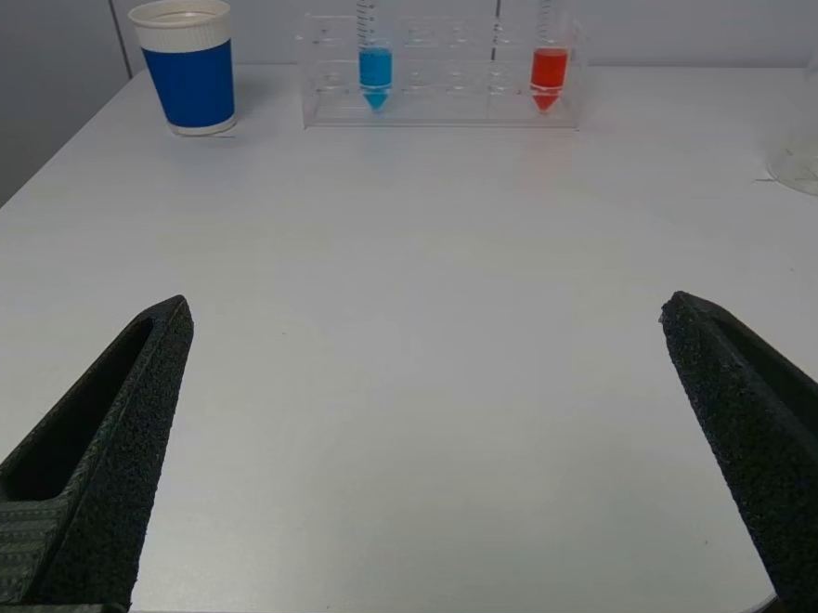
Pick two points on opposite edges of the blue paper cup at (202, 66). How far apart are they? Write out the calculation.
True size ≈ 6.6 cm
Endpoints: (147, 70), (233, 64)
Size in pixels = √((233 − 147)² + (70 − 64)²) = 86 px
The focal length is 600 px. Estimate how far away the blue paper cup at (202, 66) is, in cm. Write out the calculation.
Depth = focal length × true size ÷ size in pixels = 600 × 6.6 ÷ 86 = 46.0 cm
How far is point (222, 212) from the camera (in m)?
0.413
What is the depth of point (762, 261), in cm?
36.3
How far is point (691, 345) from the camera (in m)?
0.112
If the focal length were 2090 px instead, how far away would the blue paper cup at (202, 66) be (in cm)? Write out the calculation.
Depth = focal length × true size ÷ size in pixels = 2090 × 6.6 ÷ 86 = 160.4 cm
